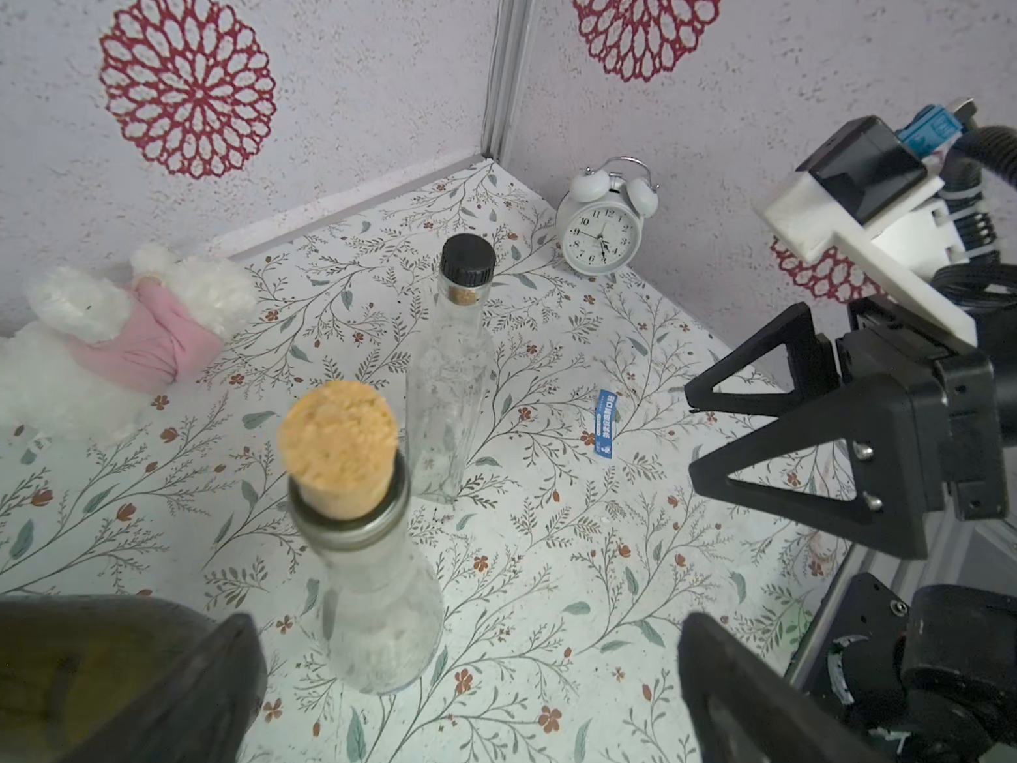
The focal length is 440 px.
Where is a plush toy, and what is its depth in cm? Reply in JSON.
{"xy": [83, 353], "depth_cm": 34.4}
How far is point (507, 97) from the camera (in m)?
0.724
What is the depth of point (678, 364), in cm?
55.5
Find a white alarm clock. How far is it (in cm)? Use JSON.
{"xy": [605, 229], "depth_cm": 57.1}
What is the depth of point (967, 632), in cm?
30.0
